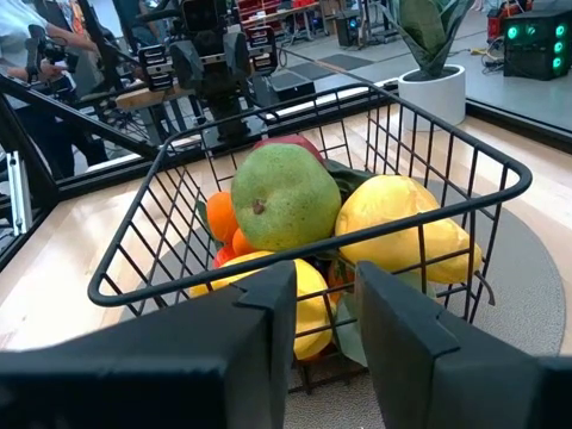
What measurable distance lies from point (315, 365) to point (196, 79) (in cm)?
39.4

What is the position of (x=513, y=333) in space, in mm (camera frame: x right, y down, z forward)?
(158, 82, 265)

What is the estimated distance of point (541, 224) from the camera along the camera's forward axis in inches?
13.84

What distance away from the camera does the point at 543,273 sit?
303mm

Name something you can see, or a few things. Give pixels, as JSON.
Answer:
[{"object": "basket", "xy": [362, 243]}]

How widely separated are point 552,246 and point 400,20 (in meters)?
0.353

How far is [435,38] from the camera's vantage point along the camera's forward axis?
0.514 metres

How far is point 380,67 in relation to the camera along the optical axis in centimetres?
333.7

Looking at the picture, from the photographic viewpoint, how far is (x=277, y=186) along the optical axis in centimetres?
25.6

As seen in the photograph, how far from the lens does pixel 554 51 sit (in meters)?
3.293

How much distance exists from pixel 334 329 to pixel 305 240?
0.202ft

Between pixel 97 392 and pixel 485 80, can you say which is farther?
pixel 485 80

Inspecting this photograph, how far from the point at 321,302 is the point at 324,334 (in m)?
0.020

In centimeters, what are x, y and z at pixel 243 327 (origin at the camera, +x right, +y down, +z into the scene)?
(-0.7, 1.8, 6.1)

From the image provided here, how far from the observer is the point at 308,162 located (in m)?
0.264

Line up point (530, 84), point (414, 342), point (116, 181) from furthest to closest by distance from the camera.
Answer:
1. point (530, 84)
2. point (116, 181)
3. point (414, 342)

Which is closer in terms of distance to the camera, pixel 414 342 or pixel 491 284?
pixel 414 342

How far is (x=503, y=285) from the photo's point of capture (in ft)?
0.994
